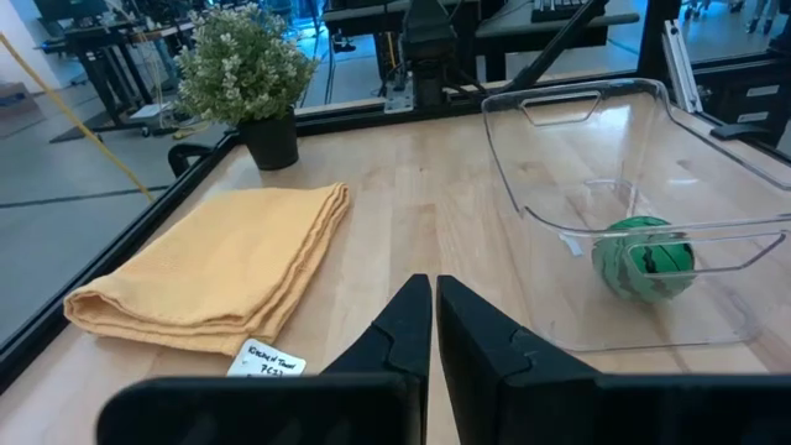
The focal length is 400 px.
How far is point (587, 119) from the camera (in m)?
0.588
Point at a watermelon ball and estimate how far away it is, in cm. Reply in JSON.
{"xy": [658, 258], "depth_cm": 26.3}
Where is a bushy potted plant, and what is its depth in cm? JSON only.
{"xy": [245, 68], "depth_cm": 47.8}
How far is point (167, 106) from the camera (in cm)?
354.8
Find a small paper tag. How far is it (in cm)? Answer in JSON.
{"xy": [260, 362], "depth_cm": 29.3}
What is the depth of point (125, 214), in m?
2.339
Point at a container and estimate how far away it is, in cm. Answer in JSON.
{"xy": [606, 158], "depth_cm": 48.4}
